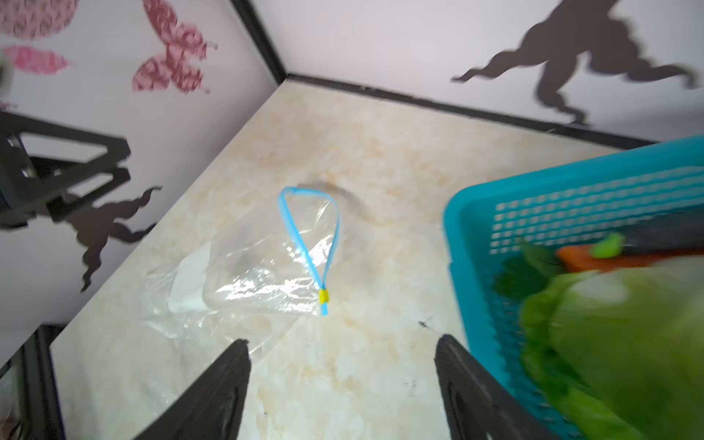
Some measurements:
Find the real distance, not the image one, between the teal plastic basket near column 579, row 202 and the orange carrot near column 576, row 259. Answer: Around 4.9 centimeters.
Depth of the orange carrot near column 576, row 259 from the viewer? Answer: Around 22.8 centimeters.
